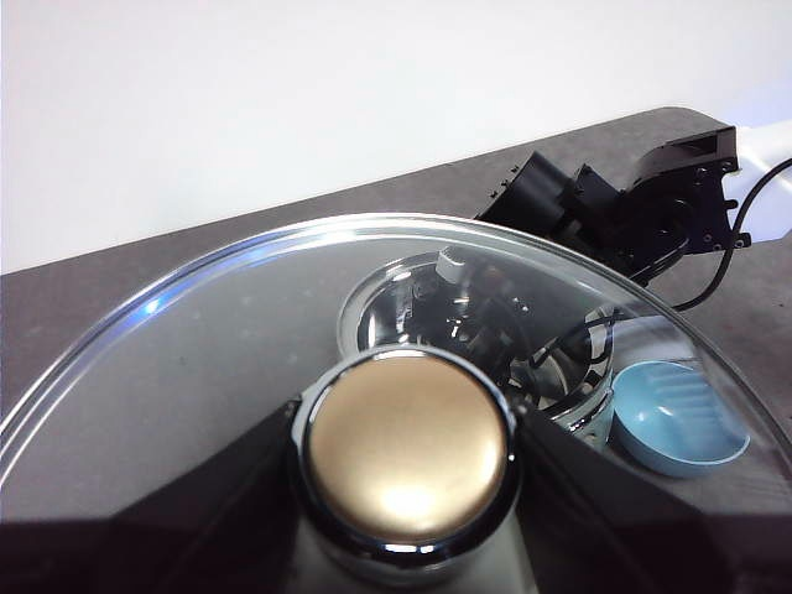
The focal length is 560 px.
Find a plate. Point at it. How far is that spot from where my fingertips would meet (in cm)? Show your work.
Where the fingertips would meet: at (404, 411), depth ≈ 13.3 cm
Plate: at (677, 417), depth ≈ 53.6 cm
Forward = object depth − fingertip depth = 53.6 − 13.3 = 40.3 cm
Right of the fingertips ≈ 25.8 cm
Down from the fingertips ≈ 8.7 cm
Total distance = √(forward² + right² + down²) = √(40.3² + 25.8² + 8.7²) = 48.6 cm
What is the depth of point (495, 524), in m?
0.100
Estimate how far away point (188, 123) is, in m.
0.777
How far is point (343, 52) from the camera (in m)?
0.807
